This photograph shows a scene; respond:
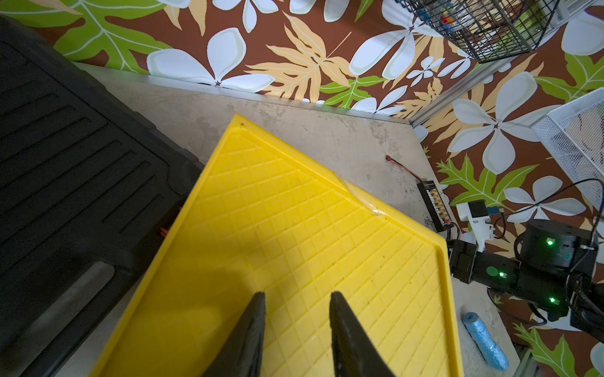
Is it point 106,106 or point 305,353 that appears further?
point 106,106

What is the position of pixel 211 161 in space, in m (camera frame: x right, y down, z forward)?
(-0.054, -0.014, 0.129)

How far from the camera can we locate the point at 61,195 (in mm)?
182

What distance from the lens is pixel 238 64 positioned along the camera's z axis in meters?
0.41

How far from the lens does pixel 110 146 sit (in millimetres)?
216

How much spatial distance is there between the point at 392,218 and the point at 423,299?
5.8cm

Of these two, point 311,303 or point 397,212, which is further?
point 397,212

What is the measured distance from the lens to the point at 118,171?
0.691 feet

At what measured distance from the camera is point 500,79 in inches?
24.52

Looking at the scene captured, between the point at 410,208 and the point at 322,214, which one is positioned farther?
the point at 410,208

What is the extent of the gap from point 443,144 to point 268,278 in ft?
2.84

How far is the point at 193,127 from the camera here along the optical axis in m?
0.35

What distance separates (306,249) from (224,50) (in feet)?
1.25

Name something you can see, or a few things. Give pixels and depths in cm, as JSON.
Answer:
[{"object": "black tool case", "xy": [65, 163], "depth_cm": 19.2}]

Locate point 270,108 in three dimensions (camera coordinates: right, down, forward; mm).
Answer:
(-66, -156, 457)

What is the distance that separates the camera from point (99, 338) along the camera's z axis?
0.696ft

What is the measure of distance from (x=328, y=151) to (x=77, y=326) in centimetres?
44.5

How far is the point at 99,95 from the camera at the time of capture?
22.9 cm
